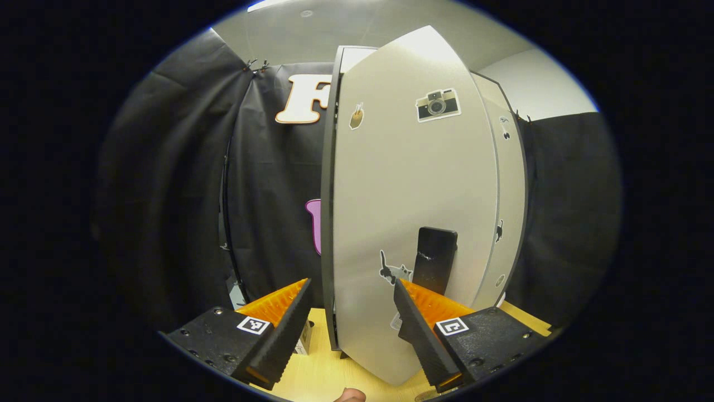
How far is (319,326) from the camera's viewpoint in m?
0.578

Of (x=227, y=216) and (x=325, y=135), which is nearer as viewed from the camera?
(x=325, y=135)

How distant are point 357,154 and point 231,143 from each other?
61.5 centimetres

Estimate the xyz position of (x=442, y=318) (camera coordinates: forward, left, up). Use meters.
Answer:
(0.076, -0.051, -0.077)

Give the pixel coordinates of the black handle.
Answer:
[435,259]

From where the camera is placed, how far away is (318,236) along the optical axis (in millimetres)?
663

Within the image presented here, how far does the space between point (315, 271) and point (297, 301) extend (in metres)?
0.639

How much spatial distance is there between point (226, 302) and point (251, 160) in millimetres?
708

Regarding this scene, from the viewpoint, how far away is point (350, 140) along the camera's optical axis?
0.271 metres

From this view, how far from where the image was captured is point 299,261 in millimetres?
667

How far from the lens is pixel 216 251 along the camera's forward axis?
20.20 inches

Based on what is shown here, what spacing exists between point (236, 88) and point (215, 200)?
0.556 m

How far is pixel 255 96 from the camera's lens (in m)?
0.576

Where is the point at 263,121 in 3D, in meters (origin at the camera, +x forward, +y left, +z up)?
(0.601, 0.387, 0.394)

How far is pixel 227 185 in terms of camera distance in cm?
56.6

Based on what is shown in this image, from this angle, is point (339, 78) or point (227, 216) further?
point (227, 216)

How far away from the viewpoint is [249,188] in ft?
1.999
